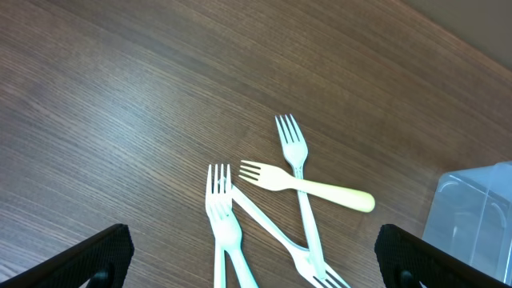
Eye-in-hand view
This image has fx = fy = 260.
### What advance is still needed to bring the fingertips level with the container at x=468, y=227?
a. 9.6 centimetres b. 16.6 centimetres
b

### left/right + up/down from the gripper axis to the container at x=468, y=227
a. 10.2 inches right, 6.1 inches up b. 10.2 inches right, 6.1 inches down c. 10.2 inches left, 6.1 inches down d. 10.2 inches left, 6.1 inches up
b

